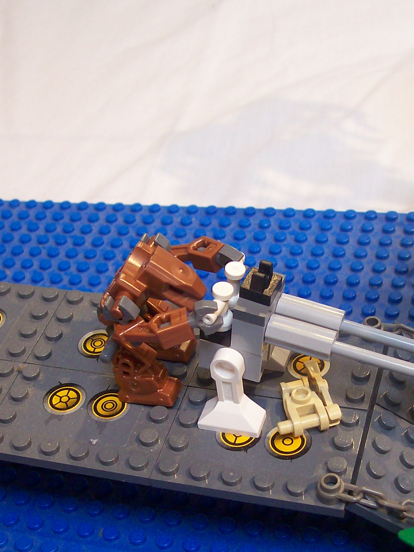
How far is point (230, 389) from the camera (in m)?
0.24
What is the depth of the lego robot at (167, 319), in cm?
24.9
